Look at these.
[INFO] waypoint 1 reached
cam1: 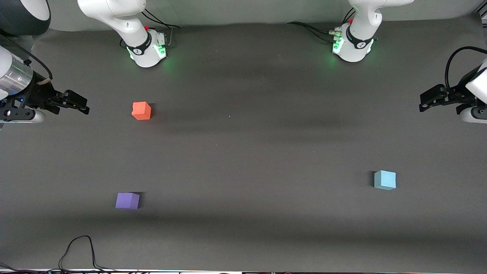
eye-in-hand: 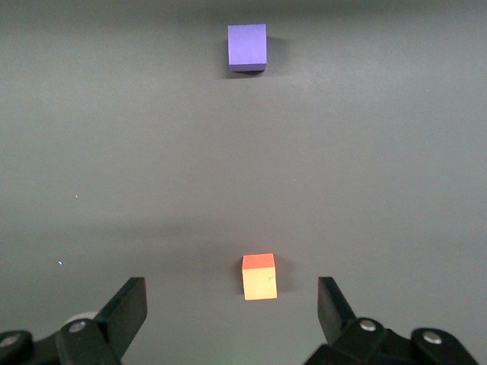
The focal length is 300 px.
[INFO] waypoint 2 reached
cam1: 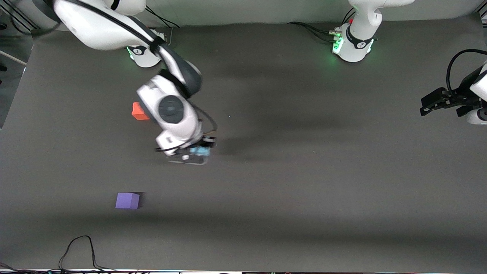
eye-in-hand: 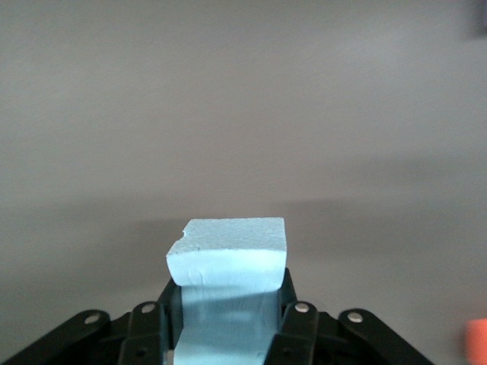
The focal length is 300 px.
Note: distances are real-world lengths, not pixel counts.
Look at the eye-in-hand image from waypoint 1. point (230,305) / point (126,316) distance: 52.8 cm
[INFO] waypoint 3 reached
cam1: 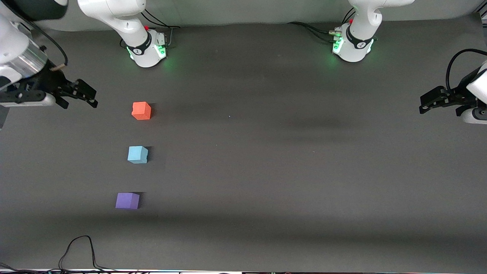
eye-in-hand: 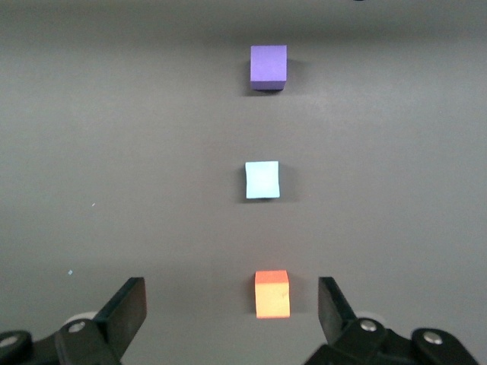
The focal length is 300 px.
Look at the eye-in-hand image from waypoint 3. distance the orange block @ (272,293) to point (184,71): 45.0 cm
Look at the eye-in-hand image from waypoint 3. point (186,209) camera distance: 58.3 cm
